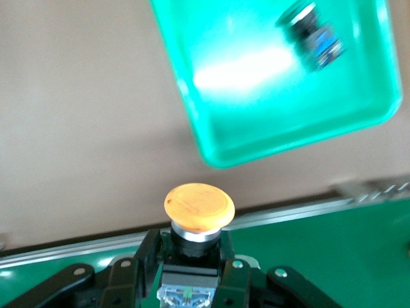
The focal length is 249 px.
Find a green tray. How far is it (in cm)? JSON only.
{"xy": [223, 128], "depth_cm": 34.3}
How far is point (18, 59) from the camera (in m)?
0.348
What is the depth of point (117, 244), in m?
0.330
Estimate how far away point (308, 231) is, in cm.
29.4
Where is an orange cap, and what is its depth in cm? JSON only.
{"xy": [199, 207], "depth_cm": 13.7}
